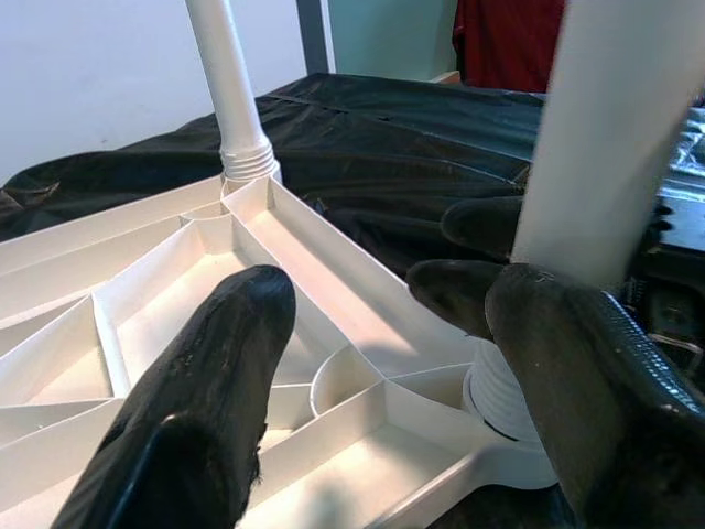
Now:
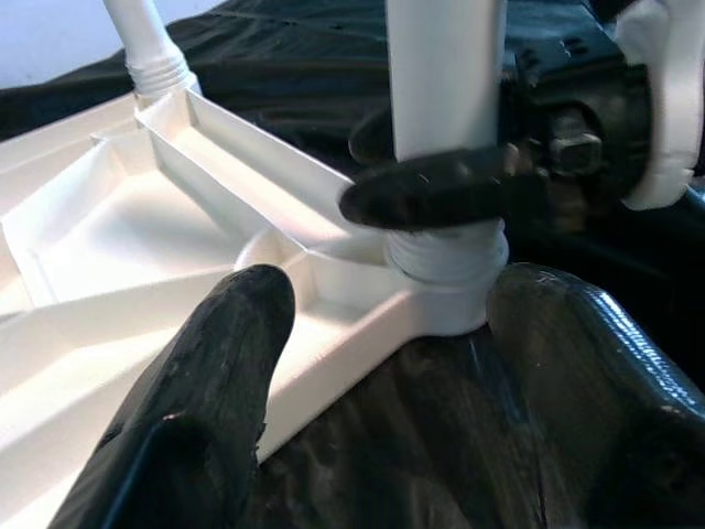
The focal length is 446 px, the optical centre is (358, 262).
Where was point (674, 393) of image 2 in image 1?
on the gripper
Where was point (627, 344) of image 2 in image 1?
on the gripper
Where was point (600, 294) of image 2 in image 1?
on the gripper
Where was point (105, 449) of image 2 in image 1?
on the gripper
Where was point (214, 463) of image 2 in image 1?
on the gripper
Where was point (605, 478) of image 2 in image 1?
on the gripper
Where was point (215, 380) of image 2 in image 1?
on the gripper
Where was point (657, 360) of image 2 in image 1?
on the gripper
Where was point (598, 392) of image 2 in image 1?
on the gripper
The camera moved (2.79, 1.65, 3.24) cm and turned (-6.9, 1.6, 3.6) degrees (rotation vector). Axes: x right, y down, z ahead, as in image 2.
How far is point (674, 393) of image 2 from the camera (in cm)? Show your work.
In image 1: it moves with the camera, so can't triangulate
Depth by eye ≈ 5.6 cm
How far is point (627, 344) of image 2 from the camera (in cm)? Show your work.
In image 1: it moves with the camera, so can't triangulate
Depth by eye ≈ 6.3 cm
